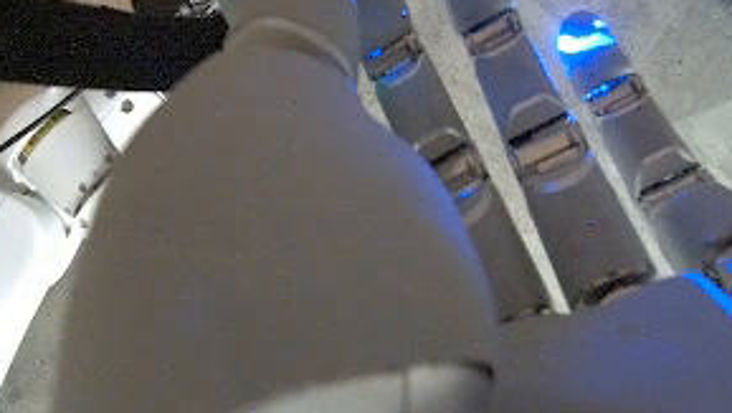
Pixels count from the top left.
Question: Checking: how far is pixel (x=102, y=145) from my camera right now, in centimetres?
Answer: 36.4 centimetres

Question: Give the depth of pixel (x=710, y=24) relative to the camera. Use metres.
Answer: 0.906 metres

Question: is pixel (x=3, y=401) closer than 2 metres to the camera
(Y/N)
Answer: Y

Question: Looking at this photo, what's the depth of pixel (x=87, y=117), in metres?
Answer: 0.363 metres

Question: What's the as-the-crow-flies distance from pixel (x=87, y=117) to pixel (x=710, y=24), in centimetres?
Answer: 95.5 centimetres

